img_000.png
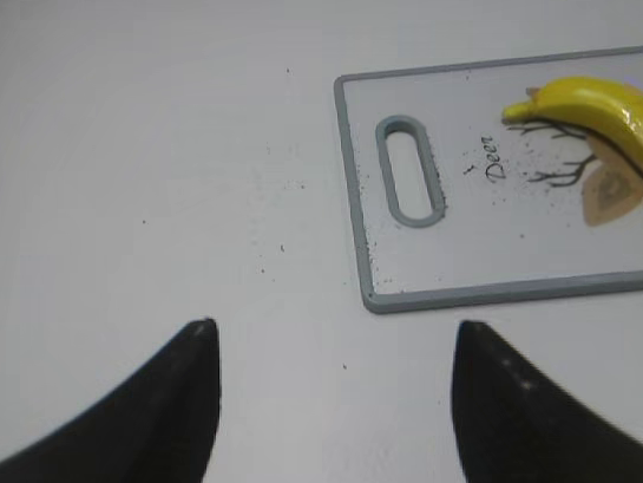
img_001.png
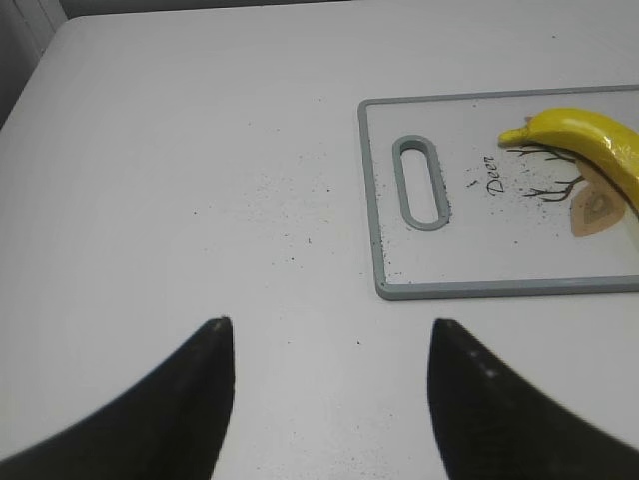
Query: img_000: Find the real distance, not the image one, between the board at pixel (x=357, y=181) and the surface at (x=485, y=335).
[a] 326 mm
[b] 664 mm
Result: [a] 326 mm
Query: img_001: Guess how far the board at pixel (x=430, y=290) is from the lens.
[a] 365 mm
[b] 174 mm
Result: [a] 365 mm
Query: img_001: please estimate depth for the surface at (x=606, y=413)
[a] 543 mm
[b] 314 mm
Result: [b] 314 mm
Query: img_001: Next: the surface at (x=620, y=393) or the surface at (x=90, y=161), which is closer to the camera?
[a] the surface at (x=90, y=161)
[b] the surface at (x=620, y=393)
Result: [b] the surface at (x=620, y=393)
